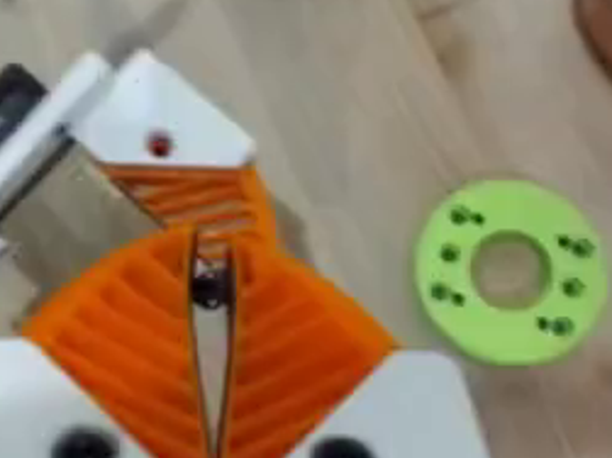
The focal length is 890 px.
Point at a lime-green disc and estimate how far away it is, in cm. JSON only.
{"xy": [501, 208], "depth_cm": 42.4}
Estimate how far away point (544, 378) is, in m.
0.43
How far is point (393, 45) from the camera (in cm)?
45.6
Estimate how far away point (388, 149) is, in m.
0.45
